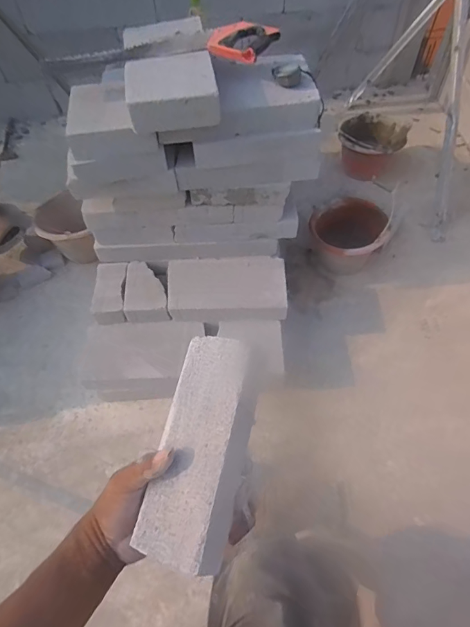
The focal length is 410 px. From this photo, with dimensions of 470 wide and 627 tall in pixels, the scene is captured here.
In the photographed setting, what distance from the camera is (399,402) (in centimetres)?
138.9

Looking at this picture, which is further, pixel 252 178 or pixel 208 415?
pixel 252 178

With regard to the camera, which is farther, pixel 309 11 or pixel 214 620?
pixel 309 11

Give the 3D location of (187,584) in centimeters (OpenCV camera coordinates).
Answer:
(-12.7, 71.9, 110.2)

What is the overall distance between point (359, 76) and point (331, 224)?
1.279 m

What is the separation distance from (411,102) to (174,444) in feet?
8.303

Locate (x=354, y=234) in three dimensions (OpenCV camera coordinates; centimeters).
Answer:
(43.2, -28.6, 149.5)

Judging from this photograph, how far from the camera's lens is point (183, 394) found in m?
0.395

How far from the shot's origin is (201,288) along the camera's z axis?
4.461 feet

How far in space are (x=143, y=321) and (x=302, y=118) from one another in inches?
29.89

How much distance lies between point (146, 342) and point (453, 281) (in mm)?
1230

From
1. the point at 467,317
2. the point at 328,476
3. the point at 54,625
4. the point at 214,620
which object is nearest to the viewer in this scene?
the point at 54,625

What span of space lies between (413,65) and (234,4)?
1.071 m

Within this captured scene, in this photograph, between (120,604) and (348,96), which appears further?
(348,96)

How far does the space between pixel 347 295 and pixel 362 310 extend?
8.4cm

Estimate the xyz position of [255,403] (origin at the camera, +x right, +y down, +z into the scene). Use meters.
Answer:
(0.065, 0.283, 1.301)

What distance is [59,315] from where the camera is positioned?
1550 mm

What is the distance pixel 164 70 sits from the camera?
3.095 feet

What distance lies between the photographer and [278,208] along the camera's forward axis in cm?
123.8

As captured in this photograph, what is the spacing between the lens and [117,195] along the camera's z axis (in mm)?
1188

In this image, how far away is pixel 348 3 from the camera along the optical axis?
6.590 feet

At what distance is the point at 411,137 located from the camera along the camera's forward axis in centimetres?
212.0

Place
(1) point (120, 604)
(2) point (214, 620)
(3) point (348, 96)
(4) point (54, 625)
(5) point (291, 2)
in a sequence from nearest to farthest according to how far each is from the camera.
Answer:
(4) point (54, 625) < (2) point (214, 620) < (1) point (120, 604) < (5) point (291, 2) < (3) point (348, 96)
